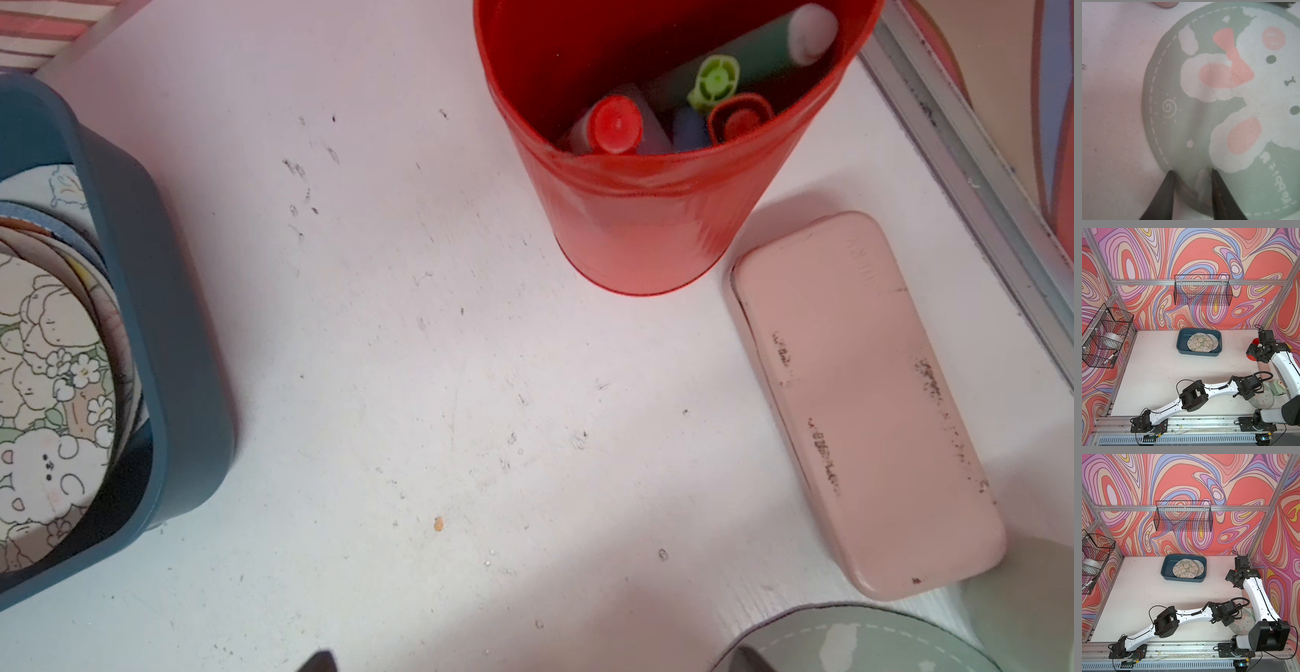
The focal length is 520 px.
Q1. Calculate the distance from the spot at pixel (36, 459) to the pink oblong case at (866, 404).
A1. 45.7cm

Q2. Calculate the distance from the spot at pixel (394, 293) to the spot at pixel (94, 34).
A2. 30.0cm

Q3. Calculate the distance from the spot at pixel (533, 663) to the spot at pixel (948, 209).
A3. 31.7cm

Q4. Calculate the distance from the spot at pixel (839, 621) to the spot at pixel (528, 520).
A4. 16.6cm

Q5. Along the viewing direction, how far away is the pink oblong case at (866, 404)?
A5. 23.9cm

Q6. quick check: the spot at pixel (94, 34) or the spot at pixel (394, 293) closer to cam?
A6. the spot at pixel (394, 293)

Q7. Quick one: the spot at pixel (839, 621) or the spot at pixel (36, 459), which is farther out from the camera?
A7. the spot at pixel (36, 459)

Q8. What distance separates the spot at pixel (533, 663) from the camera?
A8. 27.4cm

